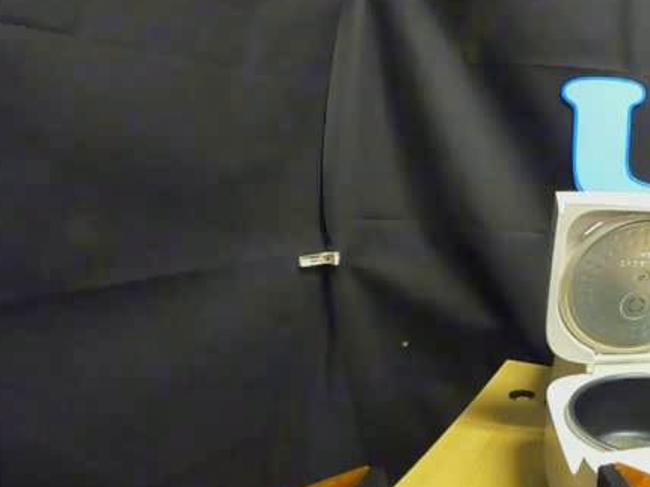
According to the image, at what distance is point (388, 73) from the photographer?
39.44 inches

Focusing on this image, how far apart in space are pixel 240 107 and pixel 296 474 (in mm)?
900

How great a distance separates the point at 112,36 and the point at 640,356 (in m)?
0.923

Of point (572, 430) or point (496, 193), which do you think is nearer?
point (572, 430)

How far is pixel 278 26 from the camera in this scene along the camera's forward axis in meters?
0.886

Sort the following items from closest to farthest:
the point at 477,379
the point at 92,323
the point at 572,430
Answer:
the point at 572,430, the point at 92,323, the point at 477,379

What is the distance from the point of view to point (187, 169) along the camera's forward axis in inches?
31.20

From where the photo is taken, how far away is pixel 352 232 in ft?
3.580

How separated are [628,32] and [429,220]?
62.0cm

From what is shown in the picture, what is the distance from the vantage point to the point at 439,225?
101.5 centimetres

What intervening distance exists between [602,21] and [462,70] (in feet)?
1.031

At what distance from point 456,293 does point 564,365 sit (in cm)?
43.6

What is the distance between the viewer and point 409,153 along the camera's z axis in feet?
3.334

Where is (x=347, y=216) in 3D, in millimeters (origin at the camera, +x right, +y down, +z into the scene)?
(49, -68, 1082)

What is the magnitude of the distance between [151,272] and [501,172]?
694 millimetres

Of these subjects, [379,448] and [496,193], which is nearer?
[496,193]

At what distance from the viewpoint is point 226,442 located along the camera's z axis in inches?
34.48

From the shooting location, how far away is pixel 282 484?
38.82 inches

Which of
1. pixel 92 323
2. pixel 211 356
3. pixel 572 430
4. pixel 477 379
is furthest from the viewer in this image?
pixel 477 379

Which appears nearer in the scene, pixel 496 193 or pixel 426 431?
pixel 496 193

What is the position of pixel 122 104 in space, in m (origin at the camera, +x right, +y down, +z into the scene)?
(-0.328, -0.232, 0.673)

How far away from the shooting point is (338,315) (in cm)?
112.6

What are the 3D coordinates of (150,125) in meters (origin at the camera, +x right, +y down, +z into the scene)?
(-0.293, -0.205, 0.721)
